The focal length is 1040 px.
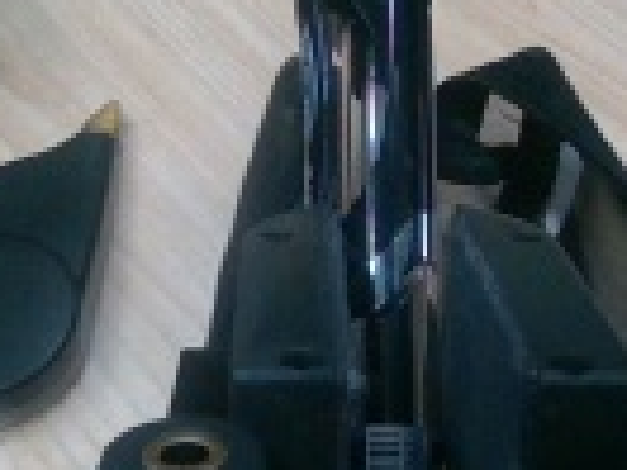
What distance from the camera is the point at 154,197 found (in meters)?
0.279

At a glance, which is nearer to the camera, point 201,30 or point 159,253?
point 159,253

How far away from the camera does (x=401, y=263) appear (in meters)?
0.111

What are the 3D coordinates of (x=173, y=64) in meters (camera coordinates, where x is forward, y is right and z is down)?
(0.312, -0.042, -0.052)

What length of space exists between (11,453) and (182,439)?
0.171 meters

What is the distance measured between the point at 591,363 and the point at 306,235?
0.033 metres

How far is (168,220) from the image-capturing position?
274mm

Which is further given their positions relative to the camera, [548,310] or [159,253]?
[159,253]

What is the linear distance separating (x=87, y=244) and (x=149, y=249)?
0.021 m

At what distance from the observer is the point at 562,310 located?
3.32 inches

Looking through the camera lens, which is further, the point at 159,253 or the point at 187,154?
the point at 187,154

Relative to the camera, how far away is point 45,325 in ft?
0.762

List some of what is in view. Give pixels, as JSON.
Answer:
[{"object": "pen", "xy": [377, 135]}]

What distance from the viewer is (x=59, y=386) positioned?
0.235 metres

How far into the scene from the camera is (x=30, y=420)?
0.236 meters

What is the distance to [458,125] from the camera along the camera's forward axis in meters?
0.242

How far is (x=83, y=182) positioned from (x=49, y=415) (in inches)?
2.43

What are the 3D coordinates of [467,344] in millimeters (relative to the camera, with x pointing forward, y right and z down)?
(93, 14, 10)
